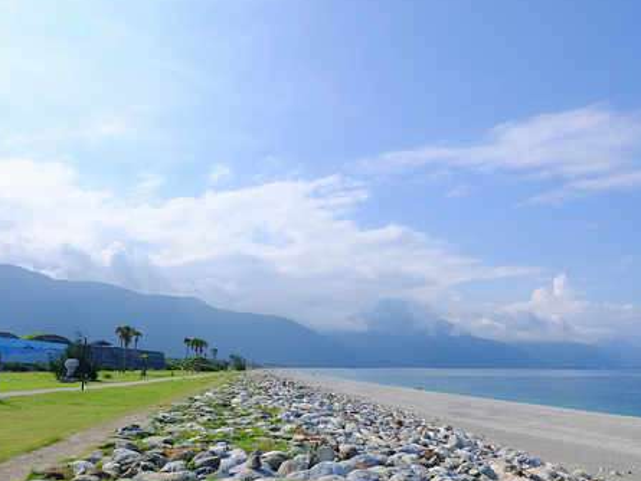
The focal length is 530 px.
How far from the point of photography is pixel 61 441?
13954mm

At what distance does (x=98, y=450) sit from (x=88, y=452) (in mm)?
211

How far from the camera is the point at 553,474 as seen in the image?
590 inches

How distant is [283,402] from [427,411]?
39.1 ft

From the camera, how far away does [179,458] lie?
428 inches

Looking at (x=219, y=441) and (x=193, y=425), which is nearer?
(x=219, y=441)

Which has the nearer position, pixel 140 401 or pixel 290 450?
pixel 290 450

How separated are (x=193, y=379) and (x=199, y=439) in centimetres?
4569

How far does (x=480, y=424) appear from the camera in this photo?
29.8 meters

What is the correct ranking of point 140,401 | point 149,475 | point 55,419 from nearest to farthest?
point 149,475
point 55,419
point 140,401

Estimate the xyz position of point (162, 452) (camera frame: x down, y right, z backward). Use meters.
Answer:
(4.52, -3.37, -11.36)

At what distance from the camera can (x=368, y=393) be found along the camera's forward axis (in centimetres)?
5235

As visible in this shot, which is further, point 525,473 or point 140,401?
point 140,401

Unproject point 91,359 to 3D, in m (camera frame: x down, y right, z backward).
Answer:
(10.61, -20.30, -46.82)

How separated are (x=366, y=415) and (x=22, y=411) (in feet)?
49.0

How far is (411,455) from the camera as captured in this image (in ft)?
45.5

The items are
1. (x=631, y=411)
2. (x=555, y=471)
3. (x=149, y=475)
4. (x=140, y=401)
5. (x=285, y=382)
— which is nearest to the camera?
(x=149, y=475)

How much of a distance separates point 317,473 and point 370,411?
65.4 ft

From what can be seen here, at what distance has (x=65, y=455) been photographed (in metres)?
11.8

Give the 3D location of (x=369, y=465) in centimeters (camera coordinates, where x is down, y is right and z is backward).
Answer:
(484, 103, -1157)

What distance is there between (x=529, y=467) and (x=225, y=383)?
1483 inches

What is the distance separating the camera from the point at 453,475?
11762mm

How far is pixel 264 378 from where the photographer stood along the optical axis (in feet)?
243
